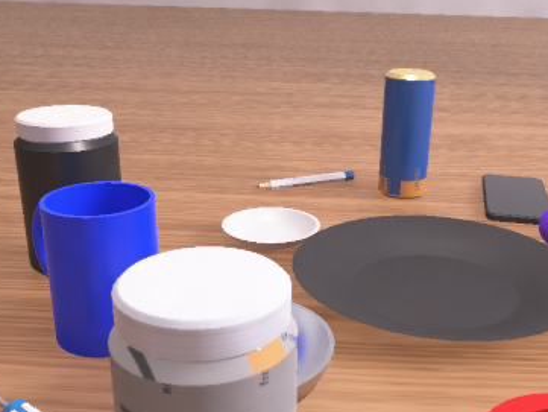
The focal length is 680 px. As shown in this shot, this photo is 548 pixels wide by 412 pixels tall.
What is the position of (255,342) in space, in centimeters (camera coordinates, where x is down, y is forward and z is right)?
(4.3, 21.2, -0.6)

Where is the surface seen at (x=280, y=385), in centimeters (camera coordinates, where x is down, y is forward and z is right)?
(5.9, 22.2, 0.2)

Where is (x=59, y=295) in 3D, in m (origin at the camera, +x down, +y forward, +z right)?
(0.056, 0.435, -0.134)

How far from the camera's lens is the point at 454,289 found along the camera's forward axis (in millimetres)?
522

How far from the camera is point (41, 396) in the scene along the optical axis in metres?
0.403

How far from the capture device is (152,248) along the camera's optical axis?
1.453ft

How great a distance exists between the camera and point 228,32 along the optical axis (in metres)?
2.362

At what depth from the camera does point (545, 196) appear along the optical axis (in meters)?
0.722

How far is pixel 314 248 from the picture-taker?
0.559 m

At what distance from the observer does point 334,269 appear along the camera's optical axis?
0.543 metres

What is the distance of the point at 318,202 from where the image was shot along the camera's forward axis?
2.374 ft

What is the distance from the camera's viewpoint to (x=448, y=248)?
589 millimetres
